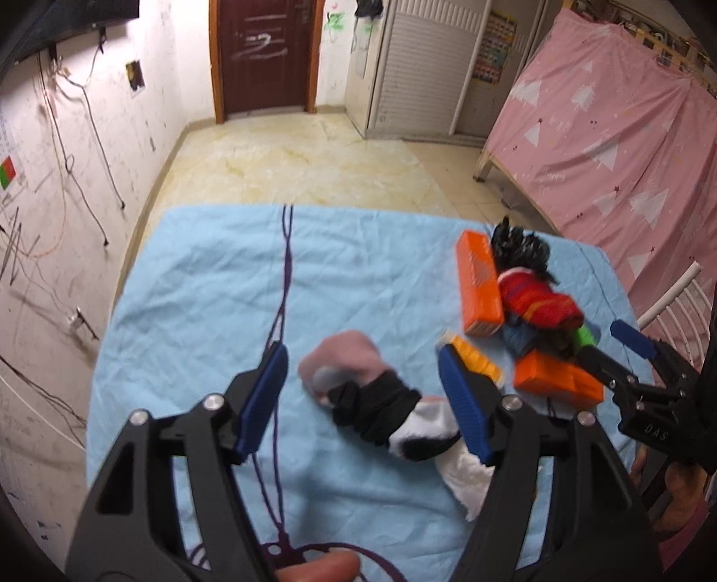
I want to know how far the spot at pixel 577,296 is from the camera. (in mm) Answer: ~243 mm
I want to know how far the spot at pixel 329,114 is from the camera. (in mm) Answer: ~2156 mm
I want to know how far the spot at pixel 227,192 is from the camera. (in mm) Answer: ~1383 mm
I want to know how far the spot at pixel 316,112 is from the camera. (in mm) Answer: ~2152 mm
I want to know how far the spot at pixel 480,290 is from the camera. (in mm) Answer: ~194 mm
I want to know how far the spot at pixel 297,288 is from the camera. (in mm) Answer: ~199 mm
